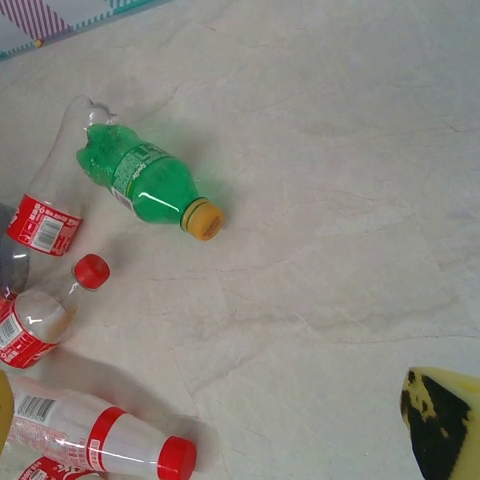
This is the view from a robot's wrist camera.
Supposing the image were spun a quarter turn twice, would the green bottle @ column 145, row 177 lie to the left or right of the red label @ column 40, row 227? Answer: left
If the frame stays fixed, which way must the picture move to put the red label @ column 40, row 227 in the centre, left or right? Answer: right
